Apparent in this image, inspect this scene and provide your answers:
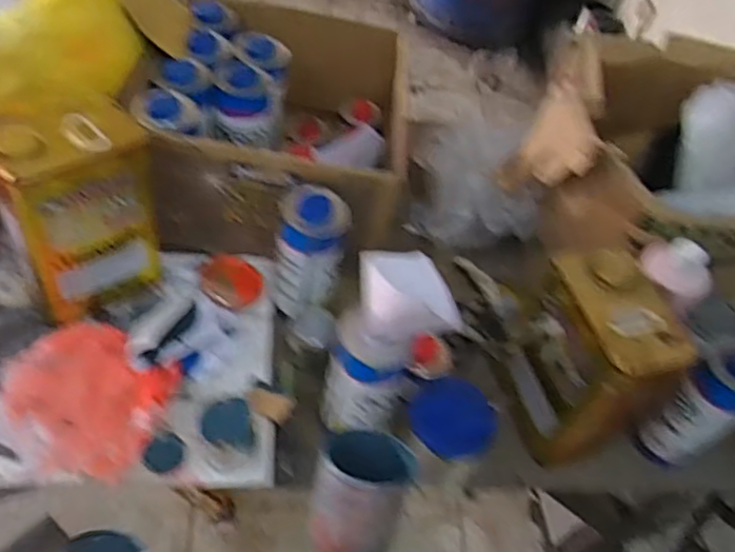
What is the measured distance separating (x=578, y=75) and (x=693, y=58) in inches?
9.25

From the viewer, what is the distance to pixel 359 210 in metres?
0.913

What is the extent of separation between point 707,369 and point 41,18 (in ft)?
2.870

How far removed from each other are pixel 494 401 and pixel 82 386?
21.66 inches

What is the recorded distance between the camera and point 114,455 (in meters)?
0.776

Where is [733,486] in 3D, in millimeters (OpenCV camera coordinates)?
(576, 331, 1042)

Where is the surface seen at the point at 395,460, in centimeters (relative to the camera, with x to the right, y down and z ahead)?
(2.4, 15.8, 56.6)

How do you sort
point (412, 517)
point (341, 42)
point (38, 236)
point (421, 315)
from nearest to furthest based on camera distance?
1. point (421, 315)
2. point (38, 236)
3. point (341, 42)
4. point (412, 517)

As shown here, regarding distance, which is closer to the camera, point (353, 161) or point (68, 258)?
point (68, 258)

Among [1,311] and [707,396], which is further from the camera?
[1,311]

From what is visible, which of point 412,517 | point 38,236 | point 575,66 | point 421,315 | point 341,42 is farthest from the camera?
point 412,517

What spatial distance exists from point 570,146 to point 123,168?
574 mm

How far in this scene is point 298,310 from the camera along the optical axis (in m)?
0.910

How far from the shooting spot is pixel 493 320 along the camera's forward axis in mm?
991

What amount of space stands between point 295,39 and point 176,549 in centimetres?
104.1

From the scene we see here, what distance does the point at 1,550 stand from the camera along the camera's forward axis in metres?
1.298

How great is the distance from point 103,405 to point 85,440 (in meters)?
0.047

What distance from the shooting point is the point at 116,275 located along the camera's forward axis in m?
0.877

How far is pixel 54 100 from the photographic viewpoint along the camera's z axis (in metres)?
0.810

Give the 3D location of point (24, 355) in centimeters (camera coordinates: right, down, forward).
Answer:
(-41.7, 9.7, 80.6)

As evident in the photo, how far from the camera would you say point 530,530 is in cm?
154.3

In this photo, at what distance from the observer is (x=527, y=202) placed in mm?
1012

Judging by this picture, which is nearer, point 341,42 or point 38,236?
point 38,236
